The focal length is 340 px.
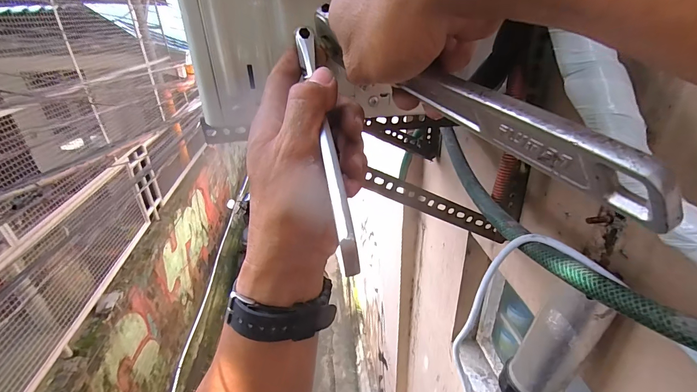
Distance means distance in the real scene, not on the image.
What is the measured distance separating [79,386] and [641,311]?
2.57m

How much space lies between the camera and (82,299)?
2.08m

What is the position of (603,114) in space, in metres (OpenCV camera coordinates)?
(0.212, -0.068, 0.280)

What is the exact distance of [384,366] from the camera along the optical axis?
1.87 metres

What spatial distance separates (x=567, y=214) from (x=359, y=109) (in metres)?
0.37

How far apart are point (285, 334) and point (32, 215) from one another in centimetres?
231.3

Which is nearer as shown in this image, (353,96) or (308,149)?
(308,149)

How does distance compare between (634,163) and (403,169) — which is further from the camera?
(403,169)

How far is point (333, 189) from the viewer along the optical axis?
6.60 inches

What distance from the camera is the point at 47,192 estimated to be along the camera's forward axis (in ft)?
6.19

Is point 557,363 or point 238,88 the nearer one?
point 238,88

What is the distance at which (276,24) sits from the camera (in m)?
0.28

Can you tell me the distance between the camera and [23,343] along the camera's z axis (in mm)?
1673

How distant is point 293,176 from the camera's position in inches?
7.38

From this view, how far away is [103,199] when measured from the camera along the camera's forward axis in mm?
2389

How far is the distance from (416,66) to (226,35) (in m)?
0.19

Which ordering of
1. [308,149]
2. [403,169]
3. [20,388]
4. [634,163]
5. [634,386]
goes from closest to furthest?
[634,163] → [308,149] → [634,386] → [403,169] → [20,388]

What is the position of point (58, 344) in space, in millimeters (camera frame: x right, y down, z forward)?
(-1614, 827, 1870)

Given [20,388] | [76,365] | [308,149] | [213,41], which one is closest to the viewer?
[308,149]

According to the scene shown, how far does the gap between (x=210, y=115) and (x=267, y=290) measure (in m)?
0.19

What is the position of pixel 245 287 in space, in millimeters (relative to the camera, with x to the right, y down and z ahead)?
(-65, 58, 214)

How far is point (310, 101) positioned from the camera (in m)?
0.19

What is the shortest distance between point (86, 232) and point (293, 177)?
2673mm
